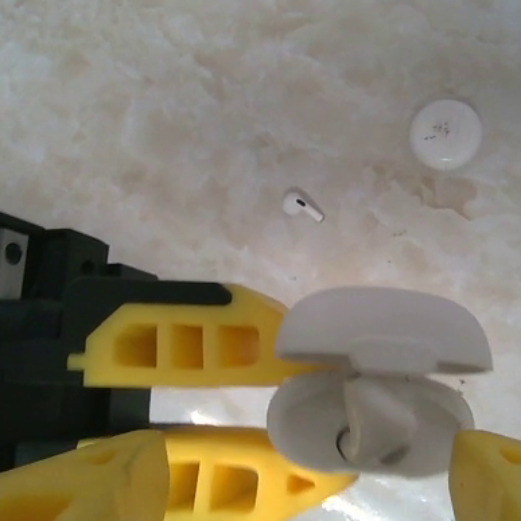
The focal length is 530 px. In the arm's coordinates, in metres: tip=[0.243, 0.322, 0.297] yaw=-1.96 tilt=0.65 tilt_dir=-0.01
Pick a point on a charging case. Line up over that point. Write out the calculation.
Charging case: at (428, 436)
Going straight down, the gripper lands at: (332, 436)
Offset right in the picture ≈ 0.020 m
Offset up in the picture ≈ -0.001 m
Picture right, in the arm's axes = (cos(yaw), sin(yaw)) = (cos(-1.96), sin(-1.96)) = (-0.379, -0.925)
Picture up, in the arm's axes = (-sin(yaw), cos(yaw)) = (0.925, -0.379)
Move = offset right × picture right + offset up × picture up = 0.020 × (-0.379, -0.925) + (-0.001) × (0.925, -0.379) = (-0.009, -0.018) m
Target = tip + move = (0.243, 0.322) + (-0.009, -0.018) = (0.234, 0.304) m
Length of the move = √((-0.009)² + (-0.018)²) = 0.02012 m
Lined up already (within 0.02 m)? 0.02012 ≥ 0.02, so no
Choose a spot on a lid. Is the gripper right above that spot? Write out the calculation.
Lid: at (387, 331)
Going straight down, the gripper lands at: (332, 436)
Offset right in the picture ≈ 0.013 m
Offset up in the picture ≈ 0.021 m
Picture right, in the arm's axes = (cos(yaw), sin(yaw)) = (cos(-1.96), sin(-1.96)) = (-0.379, -0.925)
Picture up, in the arm's axes = (-sin(yaw), cos(yaw)) = (0.925, -0.379)
Move = offset right × picture right + offset up × picture up = 0.013 × (-0.379, -0.925) + 0.021 × (0.925, -0.379) = (0.014, -0.020) m
Target = tip + move = (0.243, 0.322) + (0.014, -0.020) = (0.257, 0.302) m
Length of the move = √(0.014² + (-0.020)²) = 0.024 m
Lined up (within 0.02 m)? 0.024 ≥ 0.02, so no
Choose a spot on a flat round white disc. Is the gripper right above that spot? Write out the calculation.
Flat round white disc: at (446, 135)
Going straight down, the gripper lands at: (332, 436)
Offset right in the picture ≈ 0.026 m
Offset up in the picture ≈ 0.155 m
Picture right, in the arm's axes = (cos(yaw), sin(yaw)) = (cos(-1.96), sin(-1.96)) = (-0.379, -0.925)
Picture up, in the arm's axes = (-sin(yaw), cos(yaw)) = (0.925, -0.379)
Move = offset right × picture right + offset up × picture up = 0.026 × (-0.379, -0.925) + 0.155 × (0.925, -0.379) = (0.134, -0.083) m
Target = tip + move = (0.243, 0.322) + (0.134, -0.083) = (0.377, 0.239) m
Length of the move = √(0.134² + (-0.083)²) = 0.158 m
Lined up (within 0.02 m)? 0.158 ≥ 0.02, so no
